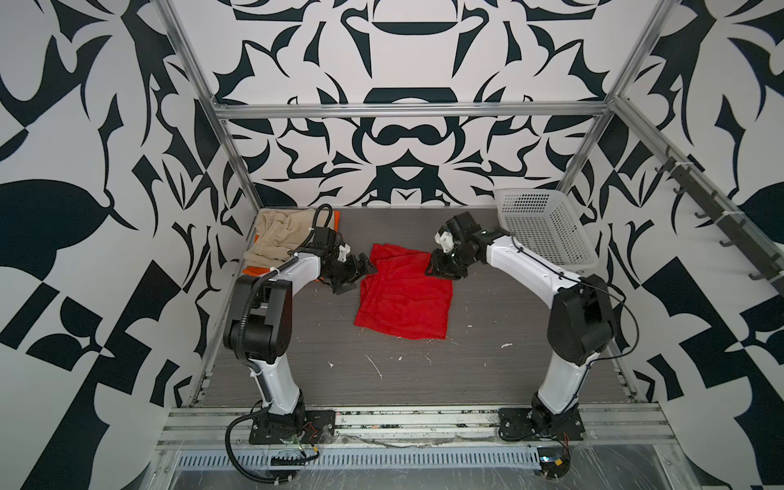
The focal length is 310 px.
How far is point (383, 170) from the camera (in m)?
1.155
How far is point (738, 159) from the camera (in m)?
0.613
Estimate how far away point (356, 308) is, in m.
0.951
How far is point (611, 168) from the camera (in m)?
0.959
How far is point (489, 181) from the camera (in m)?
1.205
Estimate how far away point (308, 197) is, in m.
1.259
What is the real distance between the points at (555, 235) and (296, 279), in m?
0.963
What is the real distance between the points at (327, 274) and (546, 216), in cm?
87.8
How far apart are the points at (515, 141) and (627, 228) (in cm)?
43.4
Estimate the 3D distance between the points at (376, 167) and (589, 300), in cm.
82.9
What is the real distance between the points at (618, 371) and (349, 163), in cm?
105.4
